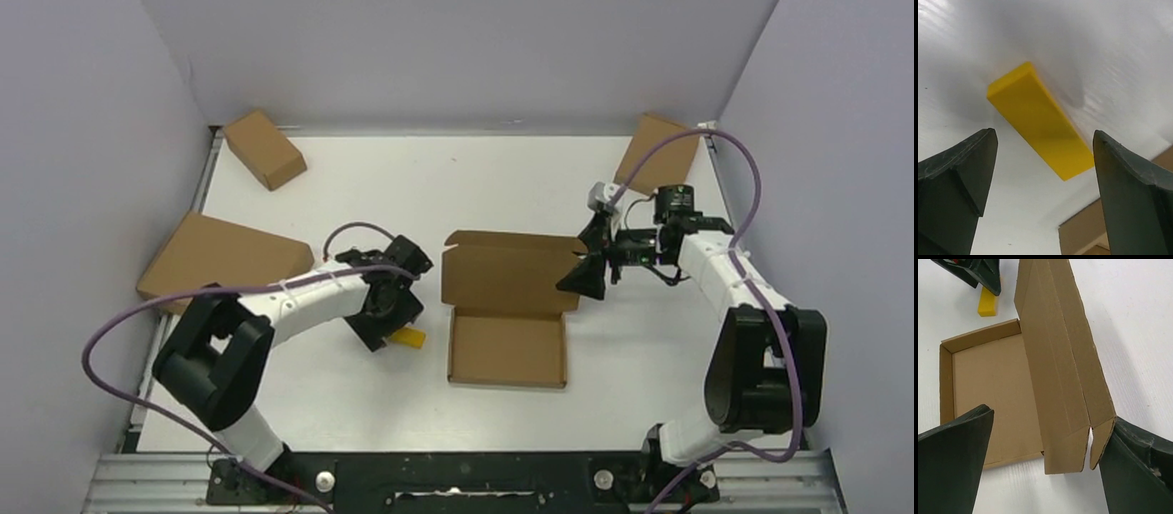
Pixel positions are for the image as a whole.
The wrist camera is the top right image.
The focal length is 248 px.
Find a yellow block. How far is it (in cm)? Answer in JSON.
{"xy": [1039, 119], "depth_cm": 14.7}
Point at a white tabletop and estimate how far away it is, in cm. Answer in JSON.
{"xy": [1143, 15], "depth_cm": 13.3}
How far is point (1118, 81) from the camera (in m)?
0.154
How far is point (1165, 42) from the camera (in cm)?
14.3
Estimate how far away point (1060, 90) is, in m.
0.153
